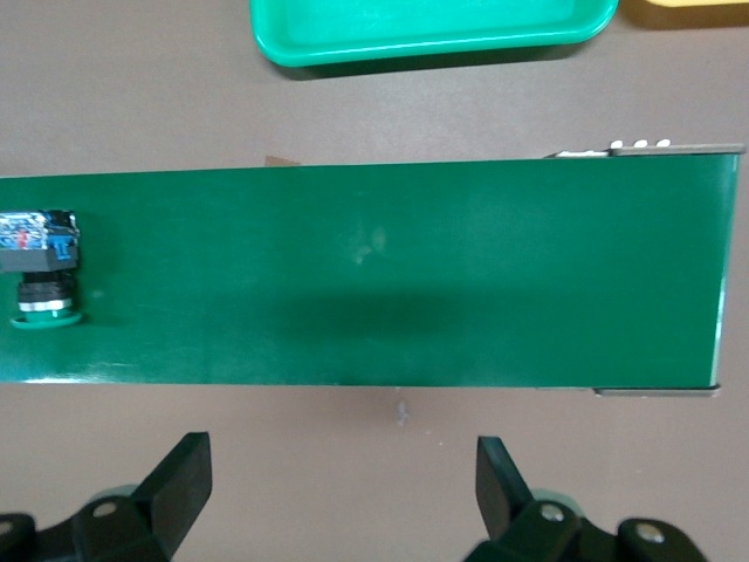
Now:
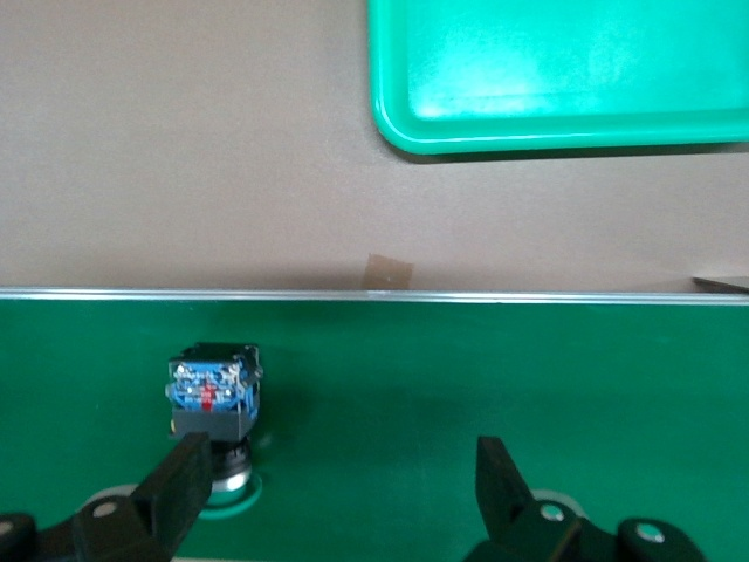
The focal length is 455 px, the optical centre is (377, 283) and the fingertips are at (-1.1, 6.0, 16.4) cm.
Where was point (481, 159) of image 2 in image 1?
[349, 73]
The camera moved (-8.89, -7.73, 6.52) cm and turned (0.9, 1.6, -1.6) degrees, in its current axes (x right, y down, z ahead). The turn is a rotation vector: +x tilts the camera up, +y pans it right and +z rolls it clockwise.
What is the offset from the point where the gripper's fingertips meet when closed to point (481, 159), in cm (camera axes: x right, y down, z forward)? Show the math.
Same point in image 1: (349, 73)
Lens distortion: small
Without the rotation = (349, 73) rotated by (-0.9, -1.6, 1.6) degrees = (342, 80)
Parallax in x = 342 - 481 = -139 px
Pixels from centre = 342 - 377 = -35 px
Depth = (focal length × move right - pixels from centre × move ahead) / parallax = (455 × (-8.89) - (-35) × 6.52) / (-139) = (-4044.95 - (-228.2)) / (-139) = -3816.75 / (-139) = 27.5 cm
Right of the camera = (x - centre x) × depth / focal length = (481 - 377) × 27.5 / 455 = 6.3 cm
Down from the camera = (y - centre y) × depth / focal length = (159 - 283) × 27.5 / 455 = -7.5 cm
From the fingertips = (right, down, depth) - fingertips = (6.3, -7.5, 27.5) - (-1.1, 6.0, 16.4) = (7.4, -13.5, 11.1) cm
Would the fingertips close on that exact spot? no
